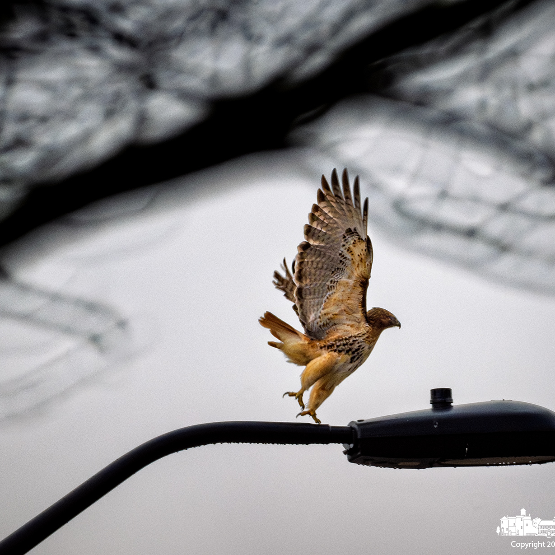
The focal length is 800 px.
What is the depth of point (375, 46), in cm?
246.3
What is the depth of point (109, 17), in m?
3.015
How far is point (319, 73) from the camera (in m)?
2.484
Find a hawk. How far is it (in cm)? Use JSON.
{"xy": [329, 295], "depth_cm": 300.1}
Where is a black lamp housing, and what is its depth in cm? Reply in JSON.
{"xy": [461, 436], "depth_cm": 210.4}
